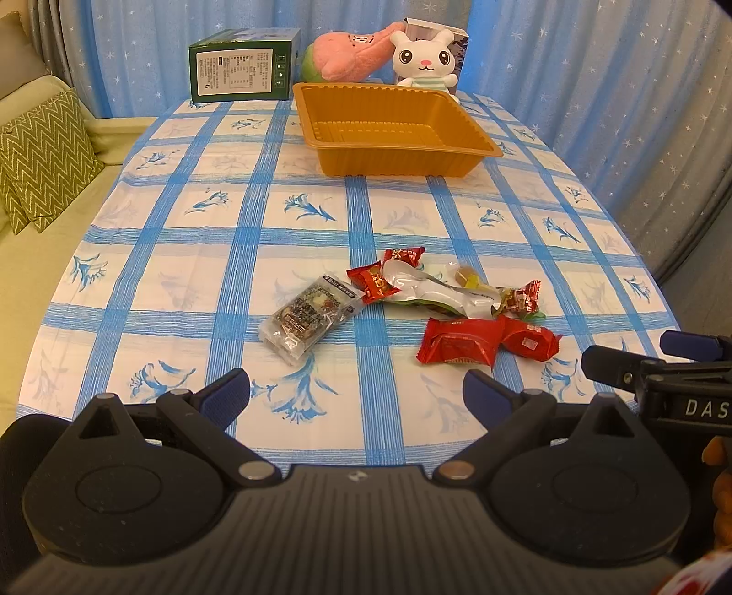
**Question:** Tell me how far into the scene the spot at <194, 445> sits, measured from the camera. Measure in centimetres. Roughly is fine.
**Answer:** Close to 7 centimetres.

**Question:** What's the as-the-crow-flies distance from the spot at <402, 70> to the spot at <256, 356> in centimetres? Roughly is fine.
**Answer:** Somewhere around 60 centimetres.

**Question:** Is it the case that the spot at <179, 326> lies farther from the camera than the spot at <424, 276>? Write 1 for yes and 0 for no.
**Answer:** 0

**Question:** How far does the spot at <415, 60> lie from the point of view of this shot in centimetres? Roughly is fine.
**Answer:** Approximately 54 centimetres.

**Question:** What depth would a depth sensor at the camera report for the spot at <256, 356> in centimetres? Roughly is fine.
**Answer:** 26 centimetres.

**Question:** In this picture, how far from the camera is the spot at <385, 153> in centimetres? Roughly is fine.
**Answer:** Around 40 centimetres.

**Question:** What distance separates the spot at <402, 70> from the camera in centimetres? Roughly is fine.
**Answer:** Around 57 centimetres.

